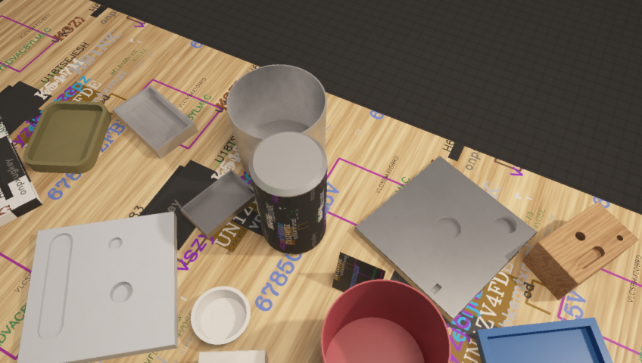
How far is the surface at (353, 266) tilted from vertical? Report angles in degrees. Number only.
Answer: 18
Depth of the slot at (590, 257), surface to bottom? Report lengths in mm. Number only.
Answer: 7
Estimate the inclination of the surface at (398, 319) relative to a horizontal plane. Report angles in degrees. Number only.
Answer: 88
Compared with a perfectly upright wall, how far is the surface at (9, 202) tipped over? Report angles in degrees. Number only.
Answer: 90
